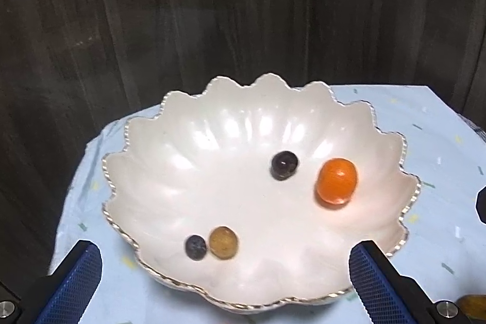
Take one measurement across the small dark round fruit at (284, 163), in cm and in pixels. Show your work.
Actual size: about 3.2 cm
Opposite edges: (272, 176), (294, 154)
Size in the image = sqrt((294 - 272)^2 + (176 - 154)^2) = 31 px
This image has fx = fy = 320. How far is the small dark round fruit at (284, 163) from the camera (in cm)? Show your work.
Distance from the camera = focal length * actual size / size in the image = 320 * 3.2 / 31 = 33.0 cm
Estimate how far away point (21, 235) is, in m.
0.483
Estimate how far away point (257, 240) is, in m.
0.279
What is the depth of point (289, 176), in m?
0.336
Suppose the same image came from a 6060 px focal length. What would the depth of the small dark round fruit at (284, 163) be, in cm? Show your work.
Distance from the camera = focal length * actual size / size in the image = 6060 * 3.2 / 31 = 625.5 cm
